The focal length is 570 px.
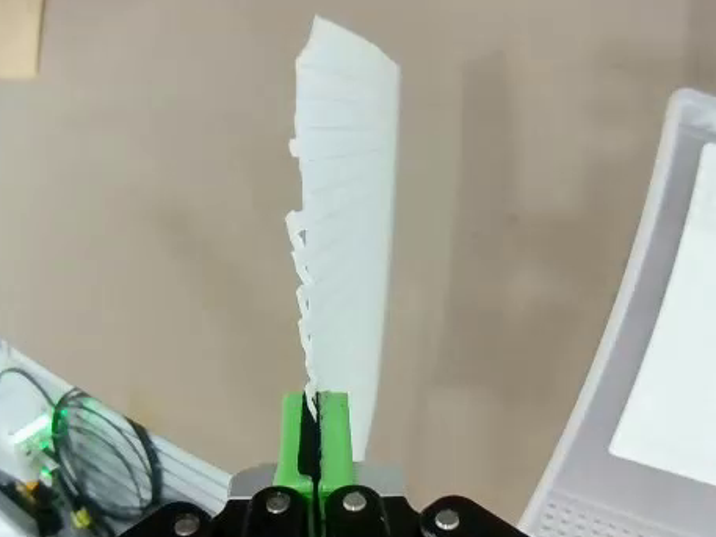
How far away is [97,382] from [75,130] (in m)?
0.26

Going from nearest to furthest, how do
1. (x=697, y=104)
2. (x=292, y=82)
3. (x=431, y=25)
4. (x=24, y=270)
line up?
1. (x=697, y=104)
2. (x=431, y=25)
3. (x=292, y=82)
4. (x=24, y=270)

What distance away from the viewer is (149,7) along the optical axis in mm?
417

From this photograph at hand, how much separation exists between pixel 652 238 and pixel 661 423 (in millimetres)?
122

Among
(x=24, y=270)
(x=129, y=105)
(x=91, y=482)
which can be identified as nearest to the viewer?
(x=129, y=105)

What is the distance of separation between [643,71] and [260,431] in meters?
0.40

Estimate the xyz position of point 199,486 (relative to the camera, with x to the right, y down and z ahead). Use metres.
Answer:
(-0.216, 0.301, 0.726)

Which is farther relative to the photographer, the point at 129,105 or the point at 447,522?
the point at 129,105

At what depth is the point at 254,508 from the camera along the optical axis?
0.10m

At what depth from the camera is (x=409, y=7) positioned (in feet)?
1.11

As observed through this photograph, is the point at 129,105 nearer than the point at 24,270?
Yes

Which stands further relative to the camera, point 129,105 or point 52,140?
point 52,140

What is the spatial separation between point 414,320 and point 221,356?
0.18 meters

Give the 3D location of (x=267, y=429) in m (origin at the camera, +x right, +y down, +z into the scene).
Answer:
(-0.077, 0.137, 0.467)

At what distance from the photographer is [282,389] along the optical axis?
44.9 cm

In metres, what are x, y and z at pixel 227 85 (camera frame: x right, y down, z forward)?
(-0.096, -0.138, 0.404)

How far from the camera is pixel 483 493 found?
396 millimetres

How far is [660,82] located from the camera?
0.942 feet

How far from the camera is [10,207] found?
556mm

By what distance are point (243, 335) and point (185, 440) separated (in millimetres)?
147

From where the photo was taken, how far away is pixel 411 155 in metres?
0.36

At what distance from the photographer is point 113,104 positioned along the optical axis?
45.6 cm

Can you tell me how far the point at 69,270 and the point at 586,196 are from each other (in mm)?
481
